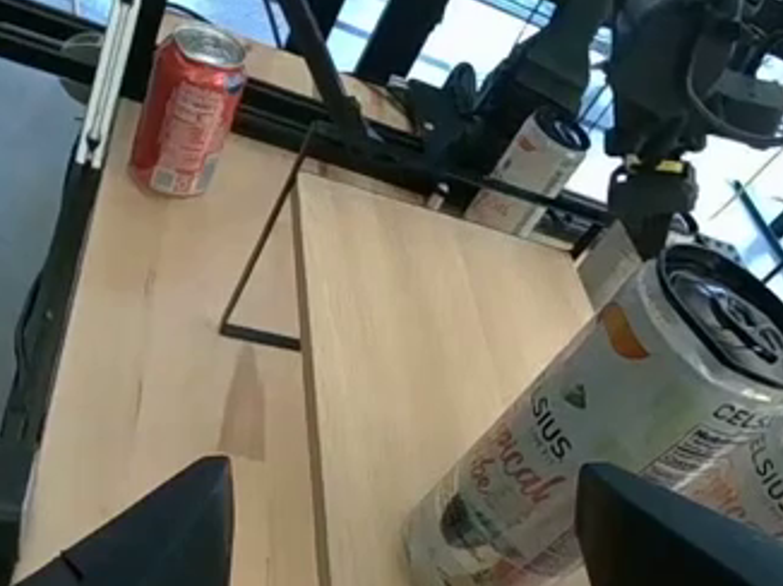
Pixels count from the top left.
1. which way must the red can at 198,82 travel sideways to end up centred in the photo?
right
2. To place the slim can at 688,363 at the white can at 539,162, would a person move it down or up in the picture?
up
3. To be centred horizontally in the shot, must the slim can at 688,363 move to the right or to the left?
left
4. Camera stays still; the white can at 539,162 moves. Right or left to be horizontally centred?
left
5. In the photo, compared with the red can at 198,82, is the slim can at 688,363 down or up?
down
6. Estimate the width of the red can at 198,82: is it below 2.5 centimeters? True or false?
false
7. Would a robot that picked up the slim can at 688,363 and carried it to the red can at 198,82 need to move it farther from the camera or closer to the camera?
farther
